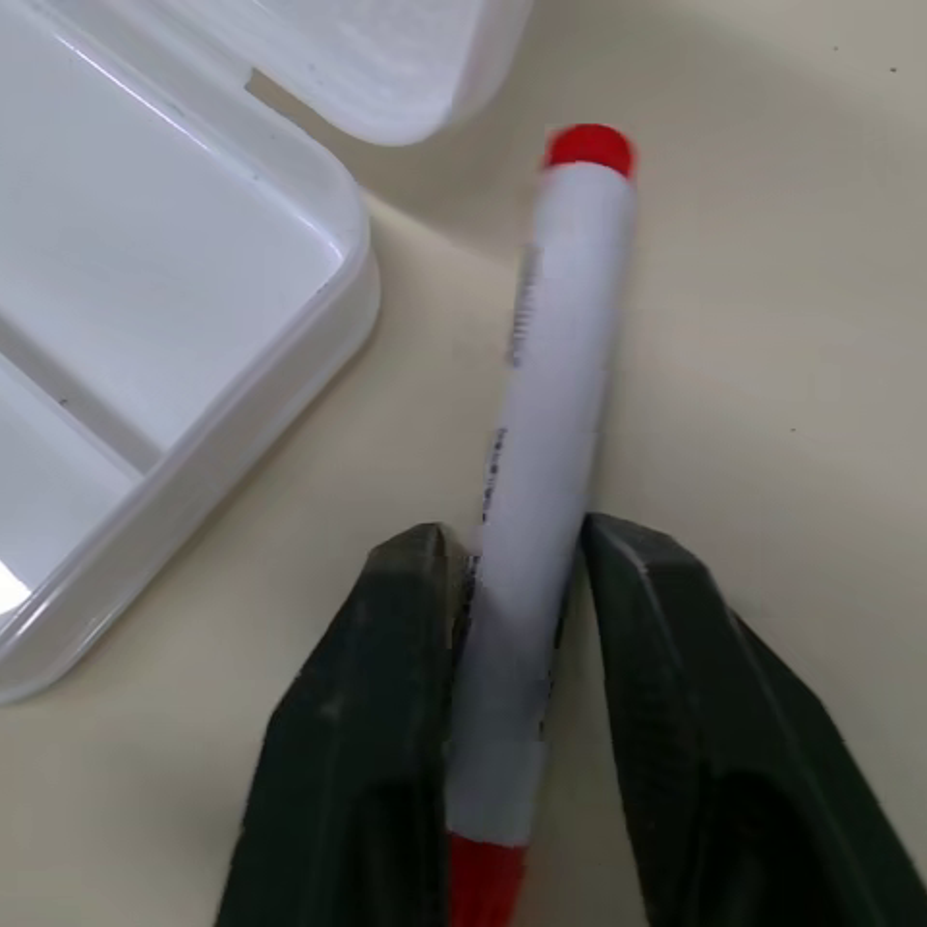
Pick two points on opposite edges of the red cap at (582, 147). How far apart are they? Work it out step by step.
Physical span ≈ 1.2 cm
Edges: (549, 143), (632, 153)
Span in pixels = √((632 - 549)² + (153 - 143)²) = 84 px
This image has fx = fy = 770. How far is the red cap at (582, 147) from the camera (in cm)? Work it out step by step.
Depth = focal length · physical span / span in pixels = 770 · 1.2 / 84 = 11.0 cm
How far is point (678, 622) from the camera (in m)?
0.071
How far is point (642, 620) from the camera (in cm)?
7.4
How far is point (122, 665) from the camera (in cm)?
9.8
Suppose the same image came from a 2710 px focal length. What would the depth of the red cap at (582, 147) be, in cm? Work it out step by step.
Depth = focal length · physical span / span in pixels = 2710 · 1.2 / 84 = 38.7 cm
